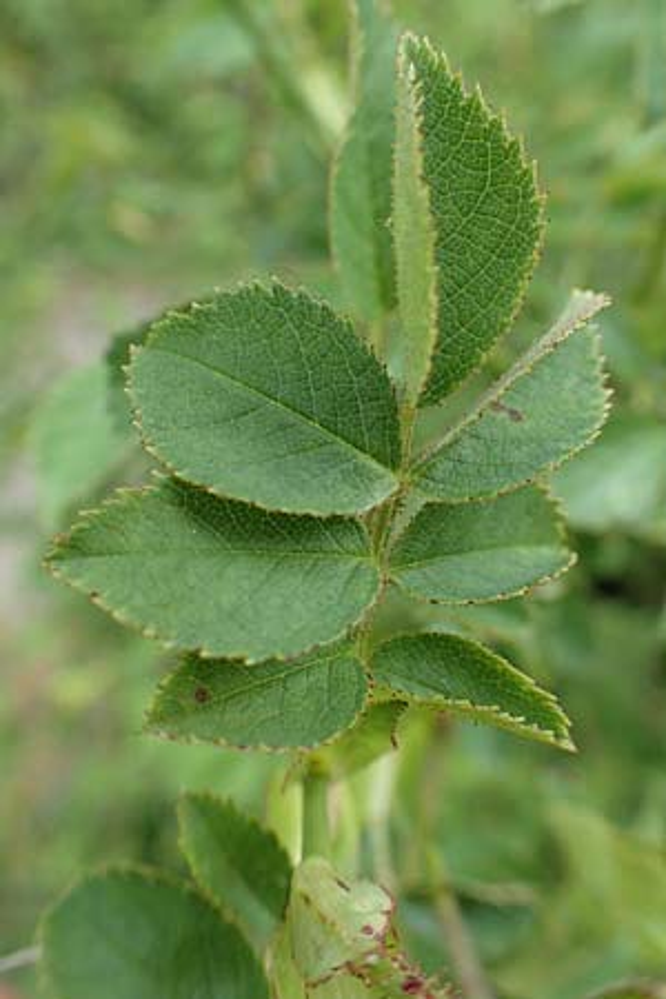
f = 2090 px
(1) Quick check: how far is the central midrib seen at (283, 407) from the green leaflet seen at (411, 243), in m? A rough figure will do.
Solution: I get 0.02 metres.
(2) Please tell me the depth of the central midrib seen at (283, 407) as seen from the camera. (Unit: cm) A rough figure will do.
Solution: 16 centimetres or so.
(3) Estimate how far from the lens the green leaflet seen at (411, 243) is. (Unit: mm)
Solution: I'd estimate 147 millimetres.
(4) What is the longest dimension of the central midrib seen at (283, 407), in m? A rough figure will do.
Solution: Roughly 0.02 metres.
